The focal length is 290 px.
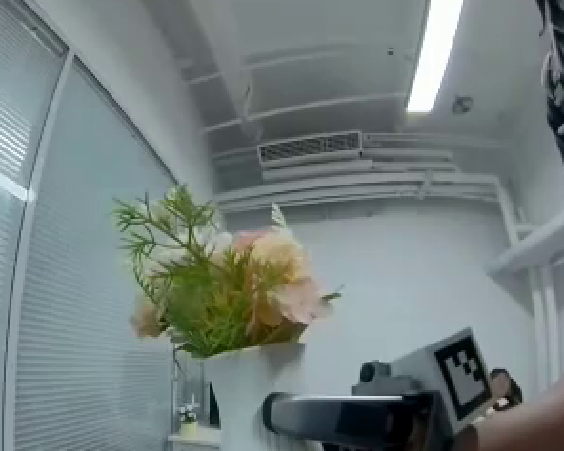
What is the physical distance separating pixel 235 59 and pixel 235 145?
40.17 inches

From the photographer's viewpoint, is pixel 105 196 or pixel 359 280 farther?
pixel 359 280

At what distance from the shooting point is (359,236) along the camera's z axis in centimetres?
322.3

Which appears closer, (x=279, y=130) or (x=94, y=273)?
(x=94, y=273)

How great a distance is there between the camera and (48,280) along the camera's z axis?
26.38 inches

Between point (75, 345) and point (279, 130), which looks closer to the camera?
point (75, 345)

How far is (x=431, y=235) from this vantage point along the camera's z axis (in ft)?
10.473

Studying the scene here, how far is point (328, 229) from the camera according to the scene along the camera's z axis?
10.735ft

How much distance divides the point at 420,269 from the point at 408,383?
3.132m

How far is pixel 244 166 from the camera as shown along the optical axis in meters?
3.219

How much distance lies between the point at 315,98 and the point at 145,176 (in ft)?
6.474

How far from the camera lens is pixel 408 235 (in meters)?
3.207

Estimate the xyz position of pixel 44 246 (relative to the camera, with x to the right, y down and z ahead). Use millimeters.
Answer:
(-702, 18, 687)

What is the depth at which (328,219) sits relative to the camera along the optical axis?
3324 millimetres

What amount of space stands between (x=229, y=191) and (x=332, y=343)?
179.7 cm

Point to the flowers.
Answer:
(223, 282)

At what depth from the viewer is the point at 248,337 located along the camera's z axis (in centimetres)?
17.1

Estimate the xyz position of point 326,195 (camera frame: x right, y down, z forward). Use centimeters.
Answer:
(43.0, -29.5, 300.3)
